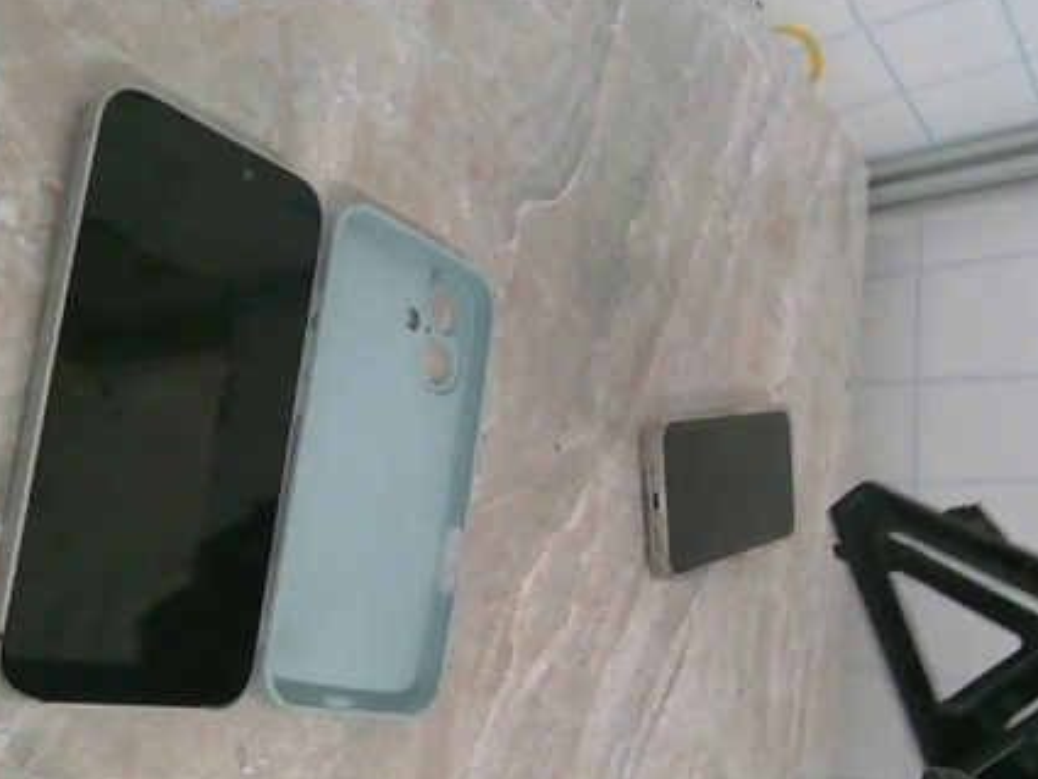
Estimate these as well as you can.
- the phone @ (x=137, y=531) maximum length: 5.7 in
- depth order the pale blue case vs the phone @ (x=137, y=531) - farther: the pale blue case
